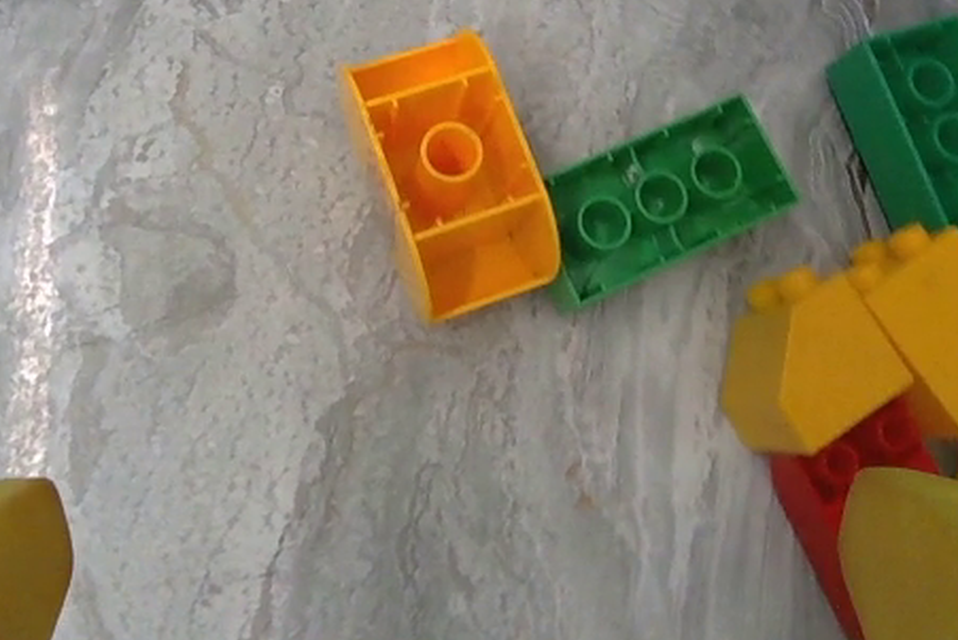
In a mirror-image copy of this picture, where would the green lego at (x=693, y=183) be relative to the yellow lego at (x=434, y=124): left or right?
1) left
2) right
1
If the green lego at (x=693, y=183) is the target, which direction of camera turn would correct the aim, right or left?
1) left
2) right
2
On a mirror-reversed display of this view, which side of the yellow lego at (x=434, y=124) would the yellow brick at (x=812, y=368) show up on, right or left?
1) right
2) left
2
